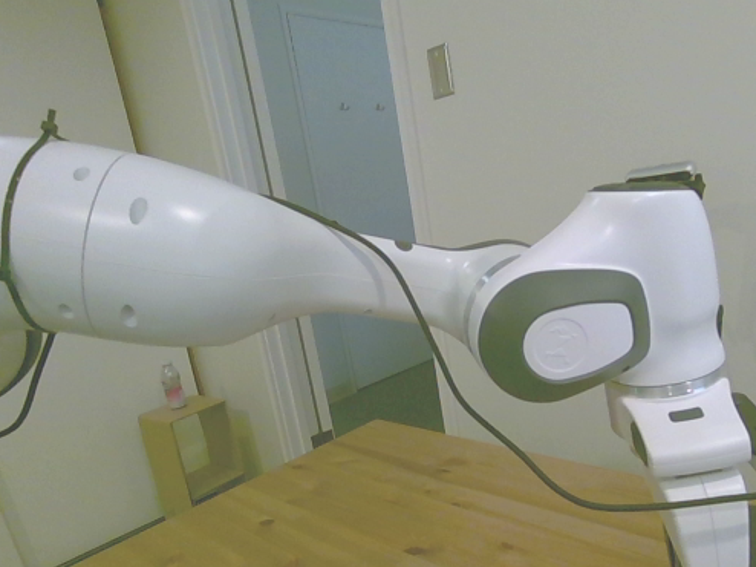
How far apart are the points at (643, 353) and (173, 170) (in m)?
0.296
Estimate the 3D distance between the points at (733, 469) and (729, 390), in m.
0.056
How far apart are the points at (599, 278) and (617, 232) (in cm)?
3.3
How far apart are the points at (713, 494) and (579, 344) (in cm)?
12.4
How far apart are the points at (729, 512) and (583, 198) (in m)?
0.218
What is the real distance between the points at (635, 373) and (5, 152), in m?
0.381
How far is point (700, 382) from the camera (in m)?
0.399
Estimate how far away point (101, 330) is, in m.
0.336
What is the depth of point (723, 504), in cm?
36.7
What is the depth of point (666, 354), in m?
0.396
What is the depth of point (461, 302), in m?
0.439
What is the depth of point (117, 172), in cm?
31.9
